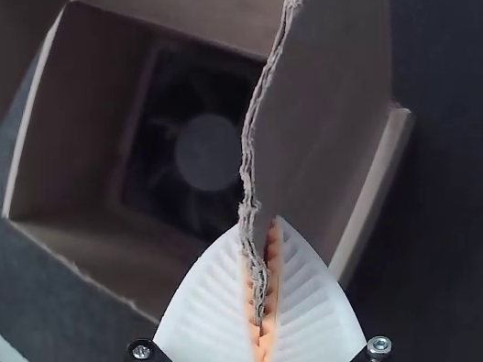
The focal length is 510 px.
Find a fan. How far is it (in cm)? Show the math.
Location: (203, 152)
Edges: (175, 225), (209, 58)
Apparent size = sqrt((209 - 175)^2 + (225 - 58)^2) = 170 px
Actual size ≈ 10.0 cm
Distance from the camera = focal length * actual size / apparent size = 510 * 10.0 / 170 = 30.0 cm
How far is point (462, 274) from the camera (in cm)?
24.7
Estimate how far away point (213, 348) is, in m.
0.10
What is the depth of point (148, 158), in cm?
30.0
